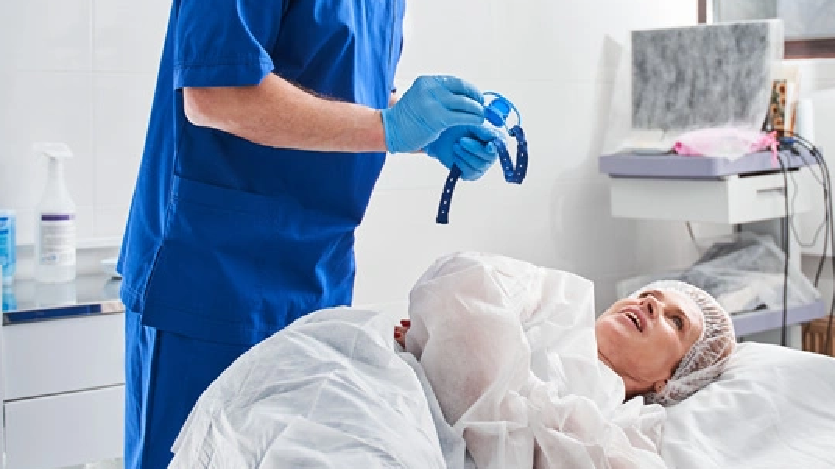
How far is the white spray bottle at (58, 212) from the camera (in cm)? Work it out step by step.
Edge pixels: (56, 143), (54, 283)
True span ≈ 28.3 cm
Span in pixels = √((56 - 54)² + (283 - 143)²) = 140 px
Focal length ≈ 1260 px
Depth = focal length × true span / span in pixels = 1260 × 28.3 / 140 = 254.7 cm
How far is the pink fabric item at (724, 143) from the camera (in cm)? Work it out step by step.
Edge pixels: (673, 143), (777, 143)
True span ≈ 29.2 cm
Span in pixels = 777 - 673 = 104 px
Depth = focal length × true span / span in pixels = 1260 × 29.2 / 104 = 353.8 cm
